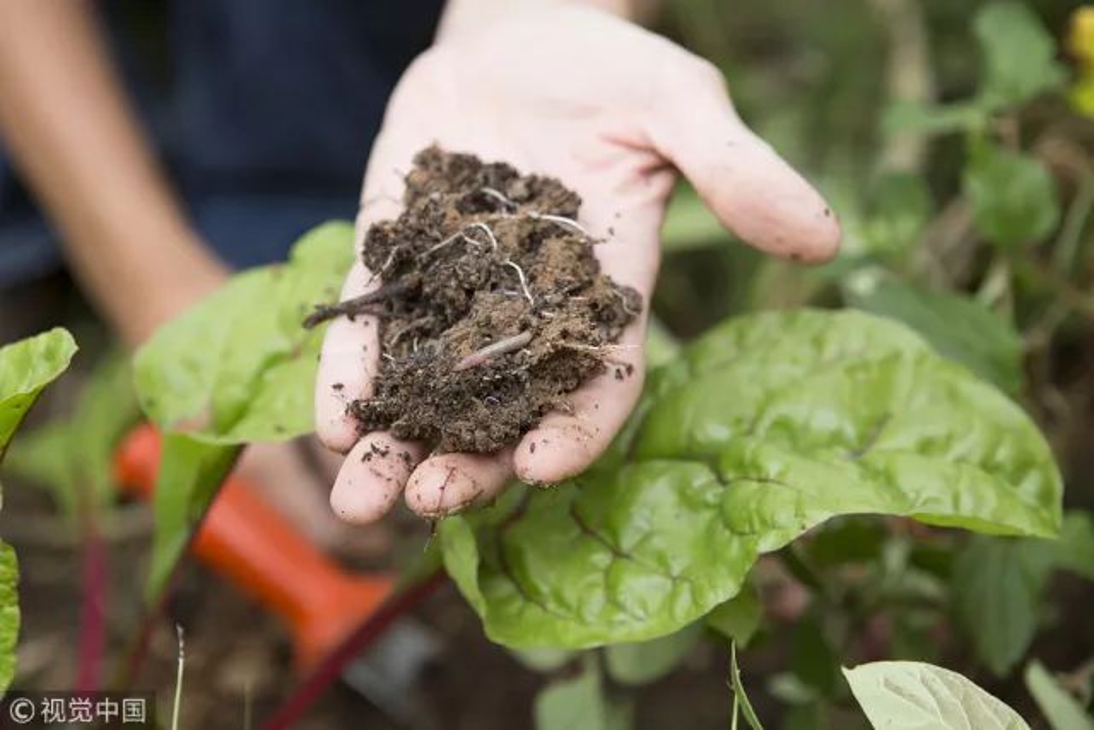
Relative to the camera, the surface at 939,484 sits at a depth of 22.5 inches.
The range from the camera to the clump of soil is 22.6 inches.
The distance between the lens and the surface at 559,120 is 25.6 inches.
